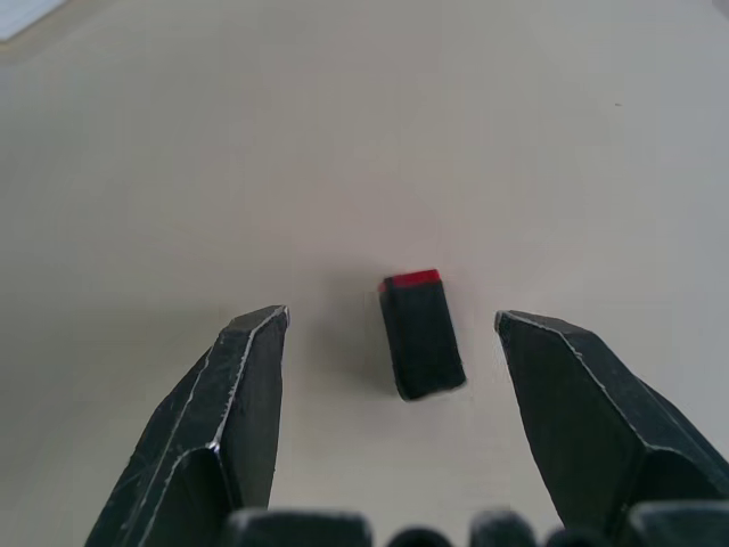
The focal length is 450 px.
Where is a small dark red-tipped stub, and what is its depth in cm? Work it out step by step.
Position in the image: (424, 348)
Edges: (405, 273), (433, 392)
Apparent span = sqrt((433 - 405)^2 + (392 - 273)^2) = 122 px
Actual span: about 3.1 cm
Depth = focal length * actual span / apparent span = 450 * 3.1 / 122 = 11.4 cm
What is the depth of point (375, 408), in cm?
10.9
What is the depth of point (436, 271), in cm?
12.2
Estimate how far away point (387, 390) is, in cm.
11.2
